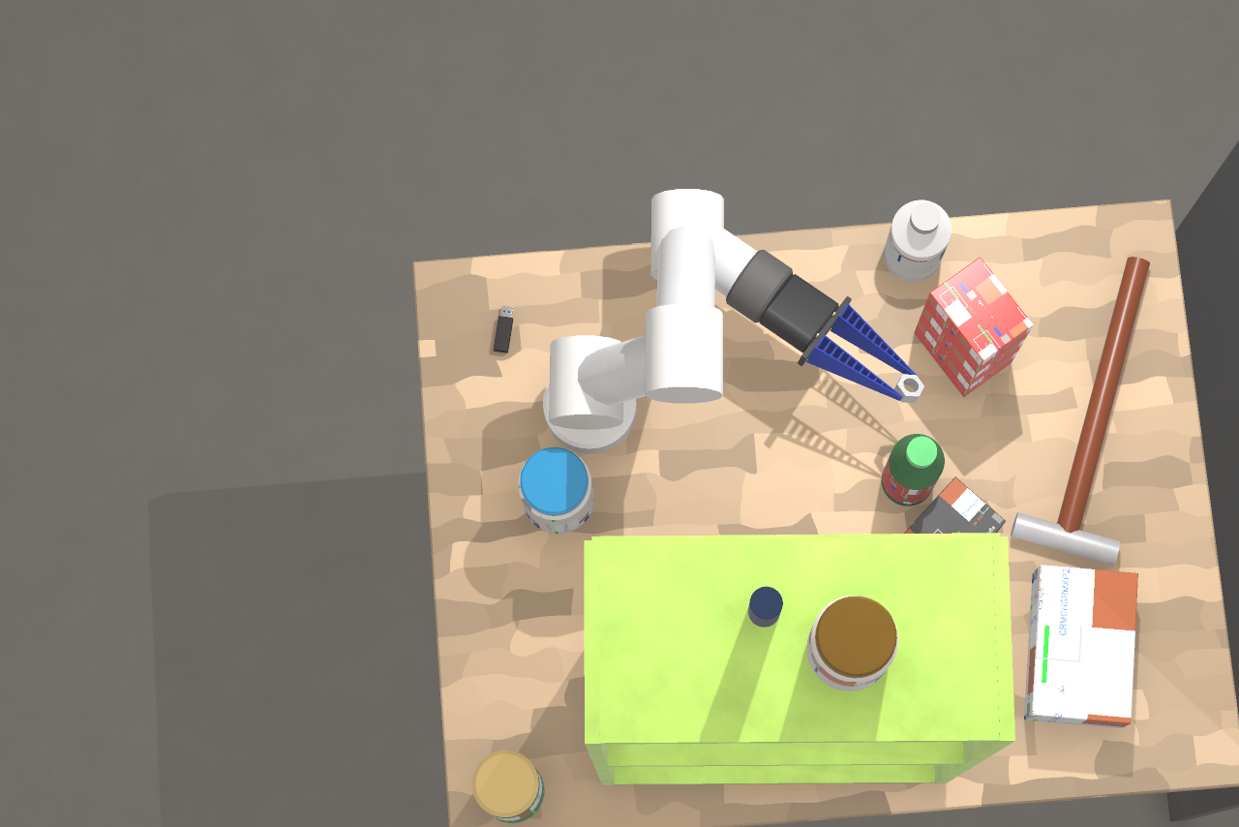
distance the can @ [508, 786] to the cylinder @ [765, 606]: 54cm
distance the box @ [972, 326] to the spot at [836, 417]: 22cm
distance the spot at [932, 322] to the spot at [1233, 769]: 55cm
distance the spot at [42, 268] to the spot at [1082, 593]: 154cm
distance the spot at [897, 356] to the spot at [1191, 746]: 50cm
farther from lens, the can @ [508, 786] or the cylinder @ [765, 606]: the can
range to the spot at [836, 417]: 268cm
